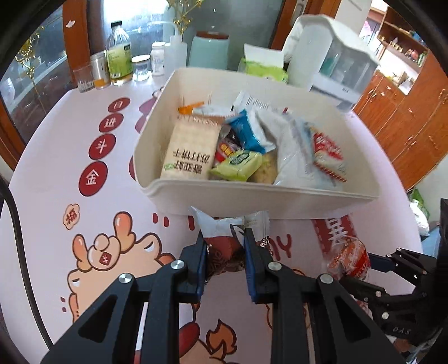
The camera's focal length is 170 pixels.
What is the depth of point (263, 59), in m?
0.38
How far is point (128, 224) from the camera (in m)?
0.18
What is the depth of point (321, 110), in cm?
29.4
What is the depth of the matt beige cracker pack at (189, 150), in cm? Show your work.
True size ≈ 5.8 cm
Endpoints: (168, 145), (214, 156)
Apparent size = √((214 - 168)² + (156 - 145)²) = 47 px
Distance from the camera = focal length · true size / apparent size = 170 · 5.8 / 47 = 21.0 cm
